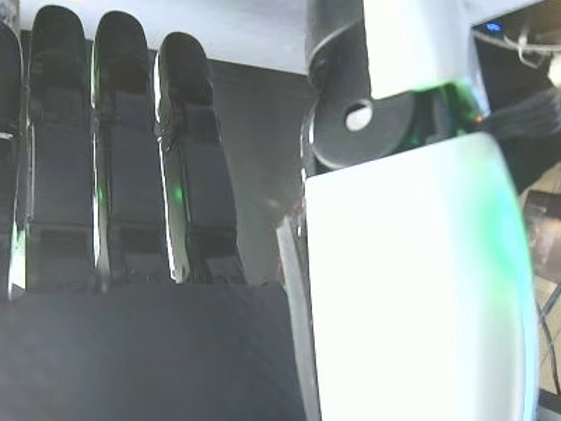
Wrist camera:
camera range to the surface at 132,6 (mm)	445
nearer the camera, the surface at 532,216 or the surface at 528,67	surface at 528,67
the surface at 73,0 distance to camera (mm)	435
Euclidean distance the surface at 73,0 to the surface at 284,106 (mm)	388
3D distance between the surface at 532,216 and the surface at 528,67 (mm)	1776
